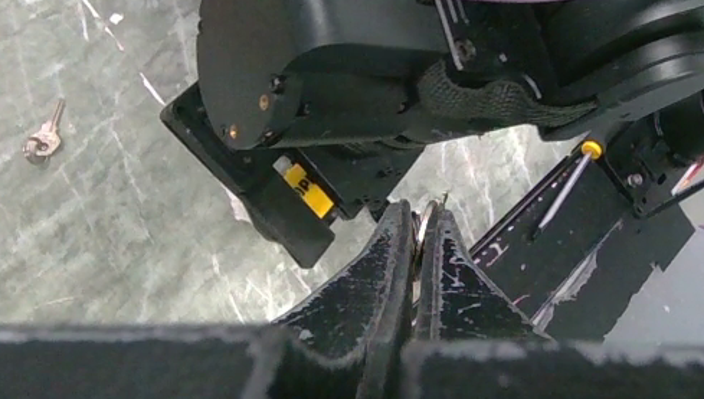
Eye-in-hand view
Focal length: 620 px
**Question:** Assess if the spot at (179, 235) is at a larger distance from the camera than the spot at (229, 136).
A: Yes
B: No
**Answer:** A

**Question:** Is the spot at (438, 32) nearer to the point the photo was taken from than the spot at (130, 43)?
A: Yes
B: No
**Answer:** A

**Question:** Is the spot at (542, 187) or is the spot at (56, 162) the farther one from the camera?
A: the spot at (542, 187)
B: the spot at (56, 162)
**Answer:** A

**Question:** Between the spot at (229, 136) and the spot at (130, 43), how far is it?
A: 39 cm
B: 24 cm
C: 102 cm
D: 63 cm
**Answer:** B

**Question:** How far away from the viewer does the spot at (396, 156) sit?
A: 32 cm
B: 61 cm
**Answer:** A

